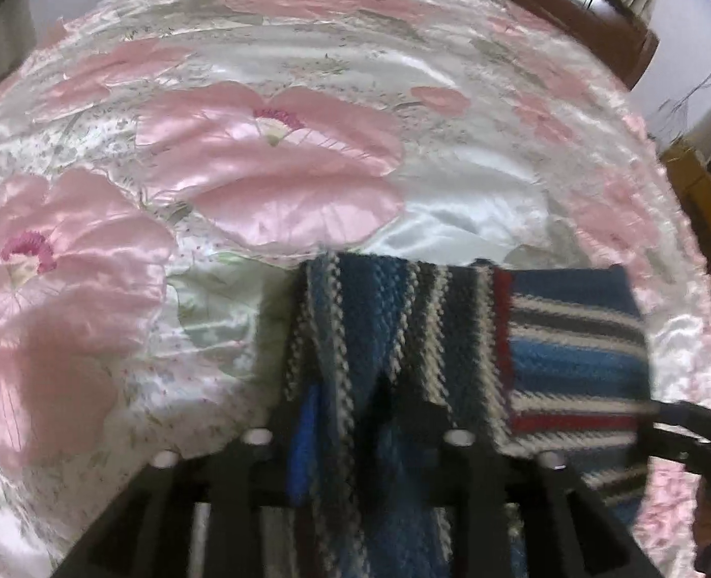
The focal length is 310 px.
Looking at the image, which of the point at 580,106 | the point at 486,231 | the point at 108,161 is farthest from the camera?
the point at 580,106

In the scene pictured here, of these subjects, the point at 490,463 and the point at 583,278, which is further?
the point at 583,278

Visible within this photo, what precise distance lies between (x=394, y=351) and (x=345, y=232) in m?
0.089

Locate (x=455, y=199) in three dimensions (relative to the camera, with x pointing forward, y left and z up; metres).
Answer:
(0.228, -0.078, 0.070)

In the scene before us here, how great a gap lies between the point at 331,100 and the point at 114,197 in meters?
0.187

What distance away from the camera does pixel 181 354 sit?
0.422ft

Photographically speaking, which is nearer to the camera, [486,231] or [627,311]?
[627,311]

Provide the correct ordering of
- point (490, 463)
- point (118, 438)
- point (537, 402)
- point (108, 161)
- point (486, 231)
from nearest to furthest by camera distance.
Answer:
point (490, 463) < point (118, 438) < point (537, 402) < point (108, 161) < point (486, 231)

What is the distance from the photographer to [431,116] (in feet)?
0.897

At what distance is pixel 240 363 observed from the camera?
13.7 centimetres

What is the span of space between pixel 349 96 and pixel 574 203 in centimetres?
30.2

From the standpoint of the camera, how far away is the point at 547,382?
13.3cm

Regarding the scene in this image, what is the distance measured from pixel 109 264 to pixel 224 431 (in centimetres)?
10.7

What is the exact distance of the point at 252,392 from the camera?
0.134m

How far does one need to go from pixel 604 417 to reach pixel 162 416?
0.758 ft

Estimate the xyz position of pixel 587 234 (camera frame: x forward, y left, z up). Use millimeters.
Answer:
(303, -284, 71)

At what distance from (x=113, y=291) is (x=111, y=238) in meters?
0.033

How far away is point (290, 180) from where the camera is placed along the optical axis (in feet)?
0.609

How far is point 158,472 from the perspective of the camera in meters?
0.057

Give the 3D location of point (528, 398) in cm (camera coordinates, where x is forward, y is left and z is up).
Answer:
(12.8, -8.4, -5.2)

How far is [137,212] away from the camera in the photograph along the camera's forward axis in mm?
146

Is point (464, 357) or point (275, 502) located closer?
point (275, 502)

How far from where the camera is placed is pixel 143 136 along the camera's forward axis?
166 mm
